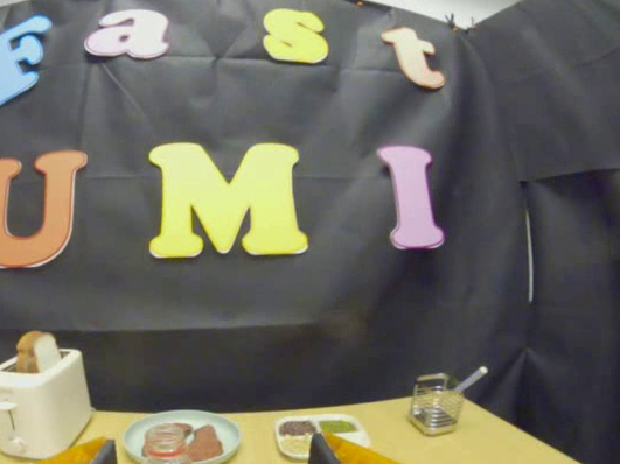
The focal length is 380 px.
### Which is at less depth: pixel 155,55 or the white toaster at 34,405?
the white toaster at 34,405

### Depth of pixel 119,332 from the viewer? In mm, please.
687 mm

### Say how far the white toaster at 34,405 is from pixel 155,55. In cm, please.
93.9 cm

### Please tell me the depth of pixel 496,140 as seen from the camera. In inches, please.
42.3 in

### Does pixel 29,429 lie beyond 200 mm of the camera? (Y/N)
Y

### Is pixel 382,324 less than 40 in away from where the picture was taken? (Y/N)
Y

